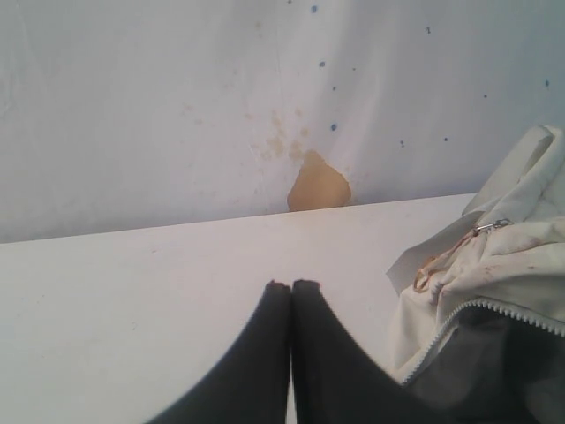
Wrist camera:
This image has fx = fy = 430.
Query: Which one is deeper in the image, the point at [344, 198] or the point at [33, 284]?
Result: the point at [344, 198]
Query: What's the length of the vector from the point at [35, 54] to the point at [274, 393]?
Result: ~80.6 centimetres
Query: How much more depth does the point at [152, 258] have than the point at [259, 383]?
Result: ~60.1 centimetres
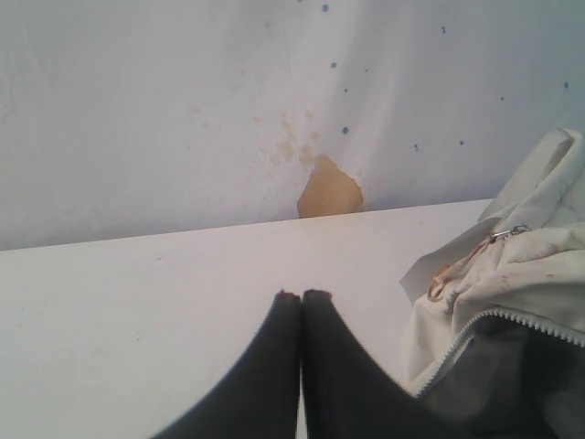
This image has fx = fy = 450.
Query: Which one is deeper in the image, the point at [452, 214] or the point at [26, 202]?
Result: the point at [26, 202]
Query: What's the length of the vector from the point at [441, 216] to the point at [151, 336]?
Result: ~45.8 centimetres
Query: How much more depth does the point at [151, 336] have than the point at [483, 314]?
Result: ~21.7 centimetres
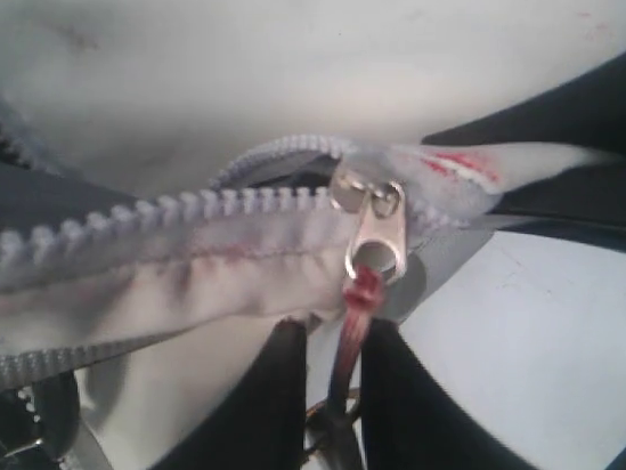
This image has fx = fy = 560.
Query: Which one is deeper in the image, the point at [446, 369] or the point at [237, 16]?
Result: the point at [446, 369]
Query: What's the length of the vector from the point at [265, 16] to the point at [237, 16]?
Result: ~1.5 centimetres
